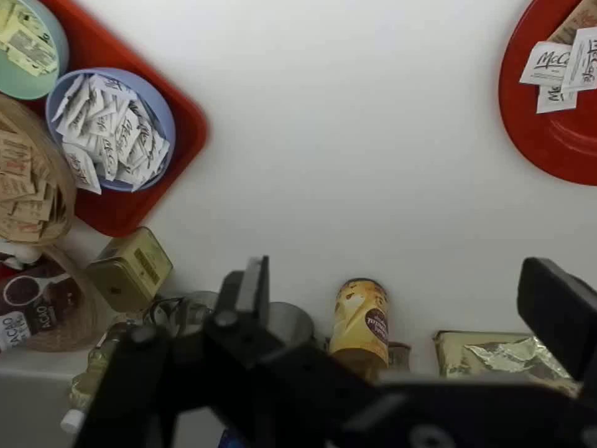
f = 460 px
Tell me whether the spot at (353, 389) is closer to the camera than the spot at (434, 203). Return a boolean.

True

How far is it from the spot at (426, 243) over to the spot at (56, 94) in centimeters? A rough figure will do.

53 centimeters

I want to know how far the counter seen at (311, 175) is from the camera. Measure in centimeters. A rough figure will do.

60 centimeters

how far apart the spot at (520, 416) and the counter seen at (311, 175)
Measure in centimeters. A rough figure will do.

52 centimeters

